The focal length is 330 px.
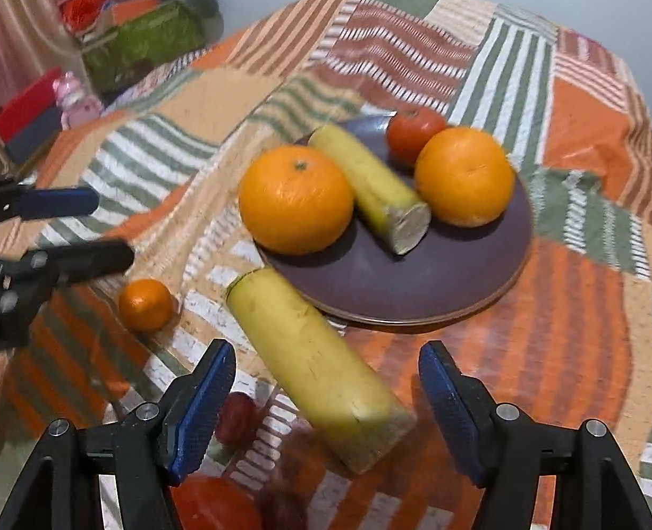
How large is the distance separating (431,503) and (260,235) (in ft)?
0.531

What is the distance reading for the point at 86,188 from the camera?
15.5cm

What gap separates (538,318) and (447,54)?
1.127 ft

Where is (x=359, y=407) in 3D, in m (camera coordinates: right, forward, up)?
(0.013, 0.115, -0.053)

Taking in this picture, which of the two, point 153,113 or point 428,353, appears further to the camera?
point 153,113

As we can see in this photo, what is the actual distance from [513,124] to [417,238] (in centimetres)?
20.6

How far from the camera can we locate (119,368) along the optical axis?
0.161 m

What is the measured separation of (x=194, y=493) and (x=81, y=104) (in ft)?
3.164

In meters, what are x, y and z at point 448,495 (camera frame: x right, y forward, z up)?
(0.053, 0.109, -0.100)

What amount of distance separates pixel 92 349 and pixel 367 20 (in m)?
0.448

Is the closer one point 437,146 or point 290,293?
point 290,293

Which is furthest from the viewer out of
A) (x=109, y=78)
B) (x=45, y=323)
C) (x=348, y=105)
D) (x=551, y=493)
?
(x=109, y=78)

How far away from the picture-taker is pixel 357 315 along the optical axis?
0.166 metres

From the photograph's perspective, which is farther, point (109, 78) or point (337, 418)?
point (109, 78)

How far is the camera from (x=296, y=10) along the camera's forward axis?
0.378m

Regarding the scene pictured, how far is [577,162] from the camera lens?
0.769ft

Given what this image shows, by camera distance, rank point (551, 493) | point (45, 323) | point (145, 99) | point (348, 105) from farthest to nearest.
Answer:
point (145, 99) > point (348, 105) > point (45, 323) > point (551, 493)

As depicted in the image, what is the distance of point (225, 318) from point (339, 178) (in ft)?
0.330

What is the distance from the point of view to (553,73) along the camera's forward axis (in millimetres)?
296

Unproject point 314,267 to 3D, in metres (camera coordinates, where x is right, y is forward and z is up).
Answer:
(-0.007, 0.194, -0.002)

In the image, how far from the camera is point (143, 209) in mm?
253

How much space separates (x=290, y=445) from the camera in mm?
134

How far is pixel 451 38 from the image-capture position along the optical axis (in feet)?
1.108
